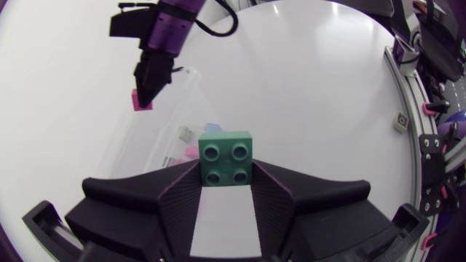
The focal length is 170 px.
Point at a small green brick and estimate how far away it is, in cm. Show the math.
Location: (226, 146)
Edge pixels: (199, 159), (251, 158)
Apparent span = √((251 − 199)² + (159 − 158)²) = 52 px
Physical span ≈ 3.1 cm
Distance = focal length × physical span ÷ apparent span = 170 × 3.1 ÷ 52 = 10.1 cm
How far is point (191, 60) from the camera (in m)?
0.67
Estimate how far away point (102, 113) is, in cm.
49.2
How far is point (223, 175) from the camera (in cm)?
9.7
